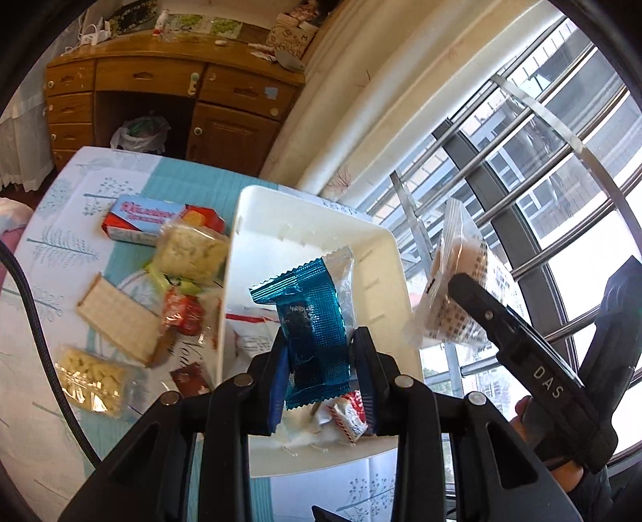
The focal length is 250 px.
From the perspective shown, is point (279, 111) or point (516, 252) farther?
point (279, 111)

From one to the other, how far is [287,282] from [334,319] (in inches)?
1.04

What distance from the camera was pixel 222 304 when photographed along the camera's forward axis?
20.8cm

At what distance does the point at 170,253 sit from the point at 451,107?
43.9 cm

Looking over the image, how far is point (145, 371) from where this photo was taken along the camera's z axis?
20.9 centimetres

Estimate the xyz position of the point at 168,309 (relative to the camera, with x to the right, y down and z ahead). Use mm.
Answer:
(-162, 39, 228)

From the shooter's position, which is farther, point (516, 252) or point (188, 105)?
point (188, 105)

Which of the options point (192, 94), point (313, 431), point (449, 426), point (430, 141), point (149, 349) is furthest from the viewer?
point (192, 94)

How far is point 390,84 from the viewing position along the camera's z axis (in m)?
0.27

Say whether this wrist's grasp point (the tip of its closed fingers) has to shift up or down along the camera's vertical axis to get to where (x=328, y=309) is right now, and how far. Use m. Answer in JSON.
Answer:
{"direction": "up", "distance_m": 0.019}

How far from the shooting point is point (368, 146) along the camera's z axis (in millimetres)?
374

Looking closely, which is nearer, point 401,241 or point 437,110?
point 437,110

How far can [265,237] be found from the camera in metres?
0.37

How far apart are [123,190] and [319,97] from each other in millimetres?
367

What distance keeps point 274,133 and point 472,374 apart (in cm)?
96.7

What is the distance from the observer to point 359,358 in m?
0.10

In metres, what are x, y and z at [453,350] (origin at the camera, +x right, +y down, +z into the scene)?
(0.236, 0.136, 0.374)

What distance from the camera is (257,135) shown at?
83.2cm

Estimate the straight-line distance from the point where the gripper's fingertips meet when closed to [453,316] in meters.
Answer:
0.09

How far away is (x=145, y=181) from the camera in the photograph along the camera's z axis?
308 mm

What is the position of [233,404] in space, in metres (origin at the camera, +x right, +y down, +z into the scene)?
(-0.026, 0.040, 0.065)

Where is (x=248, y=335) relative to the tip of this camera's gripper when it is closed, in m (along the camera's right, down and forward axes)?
(-0.073, 0.030, 0.112)

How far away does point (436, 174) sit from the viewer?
29.17 inches

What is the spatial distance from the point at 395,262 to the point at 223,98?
808 millimetres

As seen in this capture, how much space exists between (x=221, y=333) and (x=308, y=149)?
38.8 cm

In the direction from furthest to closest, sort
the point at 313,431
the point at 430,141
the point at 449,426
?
the point at 430,141 > the point at 313,431 > the point at 449,426

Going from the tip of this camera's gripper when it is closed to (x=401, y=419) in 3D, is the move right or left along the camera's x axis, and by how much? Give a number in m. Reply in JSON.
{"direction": "right", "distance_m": 0.026}
